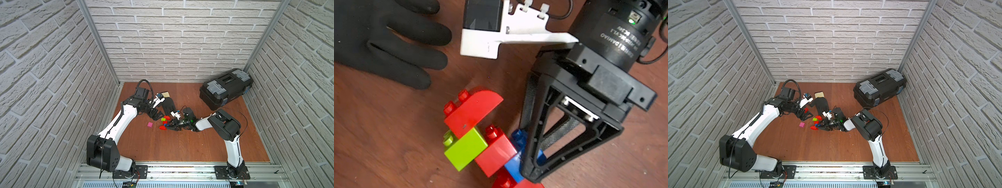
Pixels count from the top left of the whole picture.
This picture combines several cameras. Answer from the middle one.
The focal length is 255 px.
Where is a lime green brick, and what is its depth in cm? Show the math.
Position in the image: (465, 154)
Edge pixels: (446, 157), (478, 130)
Apparent size = sqrt((478 - 446)^2 + (157 - 130)^2) = 42 px
Actual size: about 3.4 cm
Distance from the camera = focal length * actual size / apparent size = 255 * 3.4 / 42 = 20.6 cm
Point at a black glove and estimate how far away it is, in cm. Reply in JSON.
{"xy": [346, 20], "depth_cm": 25.6}
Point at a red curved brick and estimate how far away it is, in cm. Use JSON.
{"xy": [472, 109], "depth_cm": 21.2}
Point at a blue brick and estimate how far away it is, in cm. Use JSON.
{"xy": [515, 163], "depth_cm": 21.5}
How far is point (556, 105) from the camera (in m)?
0.189
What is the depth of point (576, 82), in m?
0.180
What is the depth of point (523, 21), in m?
0.199
